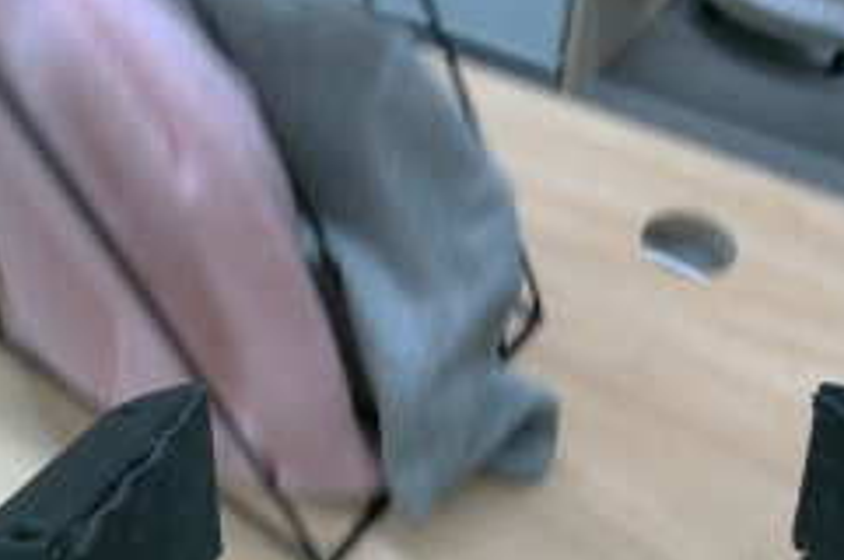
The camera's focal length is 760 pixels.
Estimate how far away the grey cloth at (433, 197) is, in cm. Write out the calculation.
Real size ≈ 6.0 cm
Endpoints: (327, 240), (496, 172)
Size in pixels = √((496 − 327)² + (240 − 172)²) = 182 px
Depth = focal length × real size / size in pixels = 760 × 6.0 / 182 = 25.1 cm
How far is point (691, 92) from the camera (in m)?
1.58
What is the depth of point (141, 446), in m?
0.08
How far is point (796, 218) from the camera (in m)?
0.41
